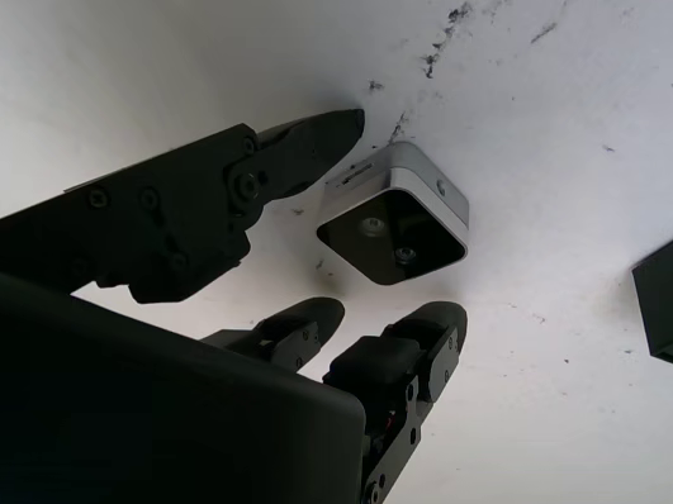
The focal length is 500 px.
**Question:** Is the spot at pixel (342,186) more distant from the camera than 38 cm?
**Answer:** no

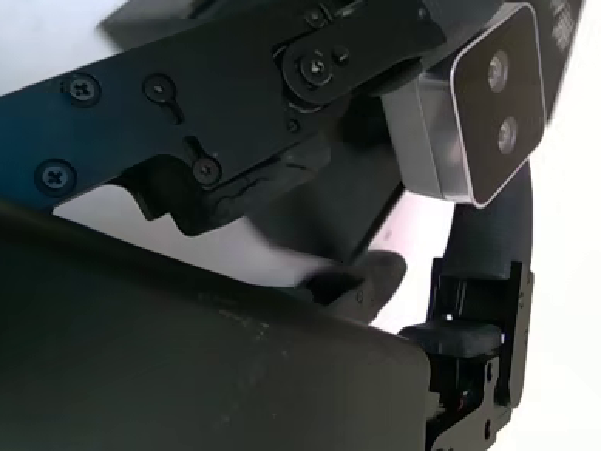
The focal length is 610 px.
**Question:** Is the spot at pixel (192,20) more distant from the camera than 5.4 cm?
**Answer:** yes

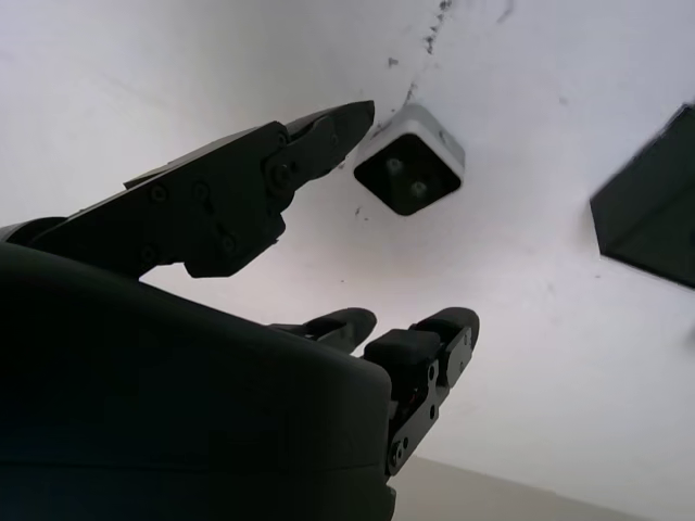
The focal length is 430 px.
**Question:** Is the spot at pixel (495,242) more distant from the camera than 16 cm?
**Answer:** yes

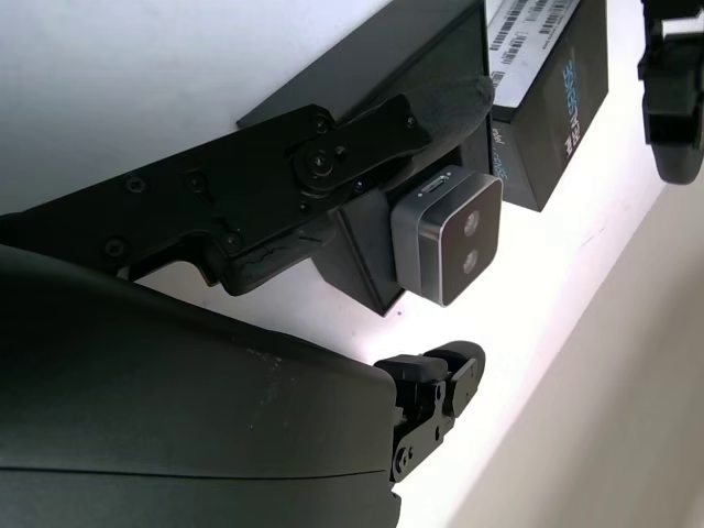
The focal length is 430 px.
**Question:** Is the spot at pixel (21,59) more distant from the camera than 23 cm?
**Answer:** no

